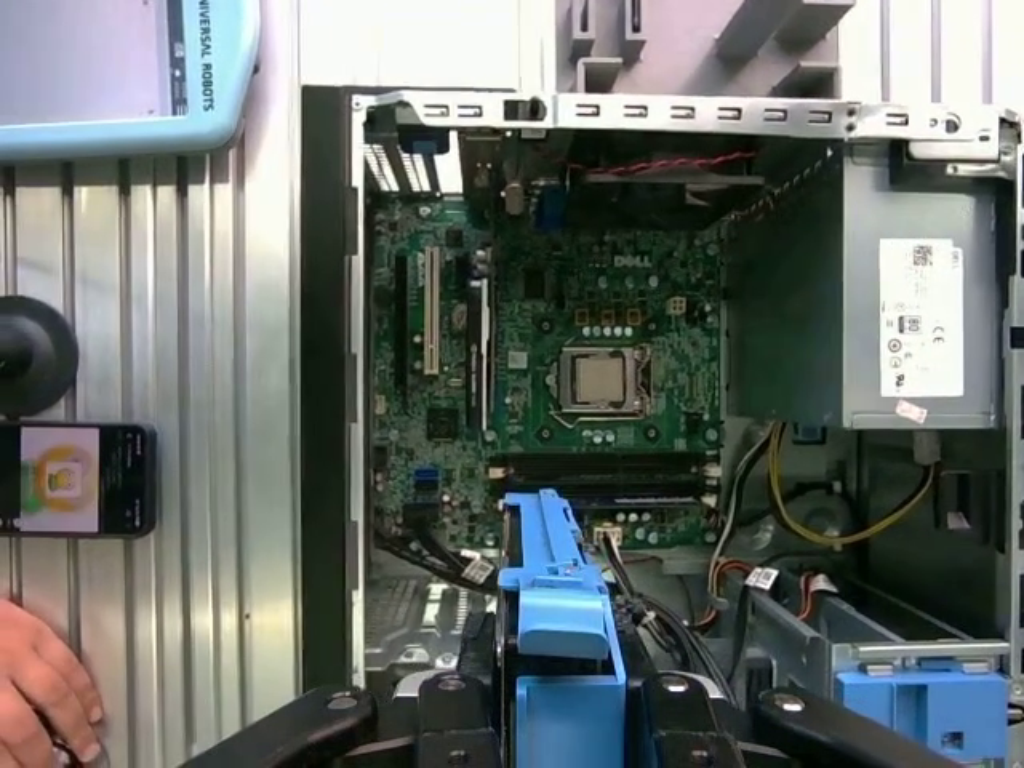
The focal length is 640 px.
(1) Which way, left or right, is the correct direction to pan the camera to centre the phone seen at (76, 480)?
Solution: Left.
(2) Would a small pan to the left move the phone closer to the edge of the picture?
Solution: No.
